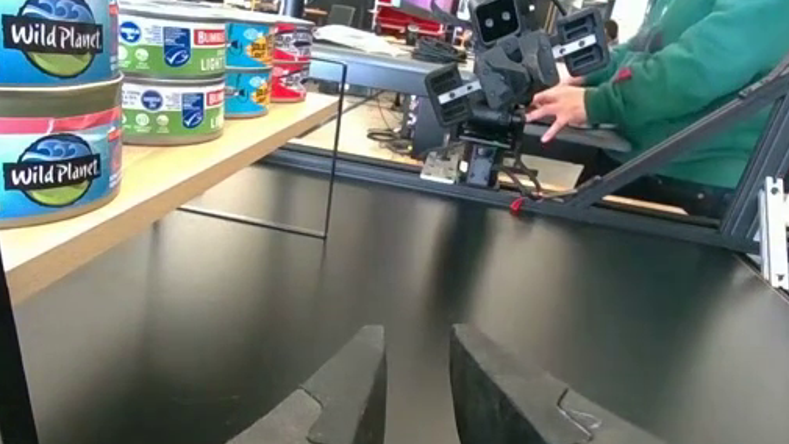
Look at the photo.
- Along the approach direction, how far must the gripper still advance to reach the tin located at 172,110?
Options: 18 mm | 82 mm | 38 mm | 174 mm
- 174 mm
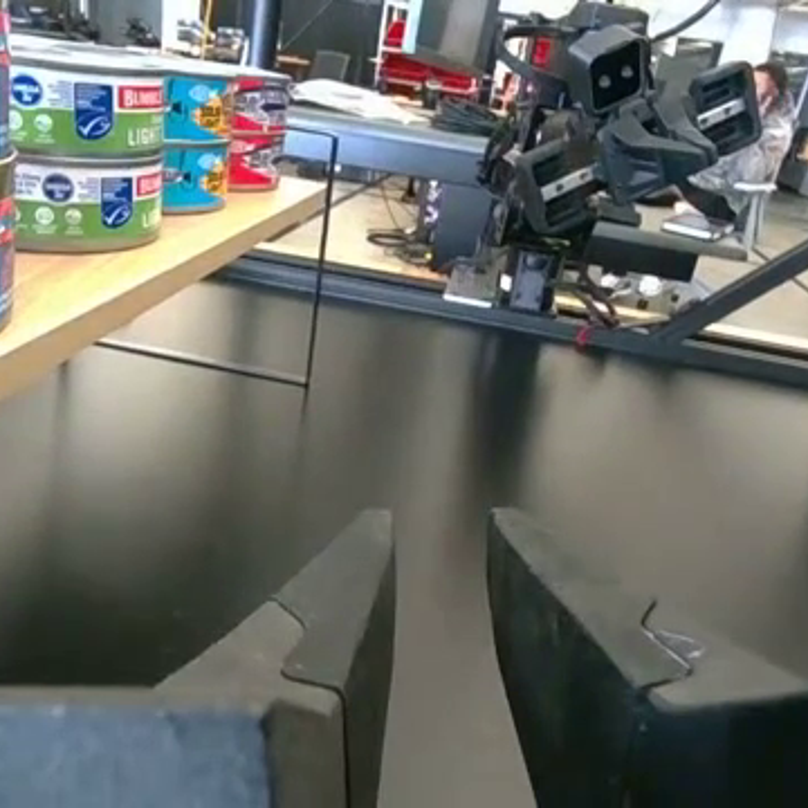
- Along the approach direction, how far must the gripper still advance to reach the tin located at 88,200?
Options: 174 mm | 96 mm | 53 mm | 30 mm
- 174 mm
